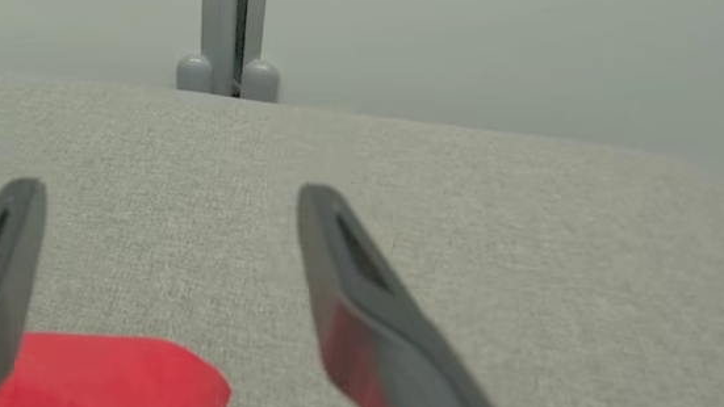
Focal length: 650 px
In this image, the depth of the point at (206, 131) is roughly 0.350 metres.
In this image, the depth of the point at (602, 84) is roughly 0.684 metres.
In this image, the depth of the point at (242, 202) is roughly 0.301 metres.
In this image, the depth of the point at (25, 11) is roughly 0.623 metres.
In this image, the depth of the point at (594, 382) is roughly 0.261 metres.
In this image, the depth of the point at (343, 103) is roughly 0.703 metres.
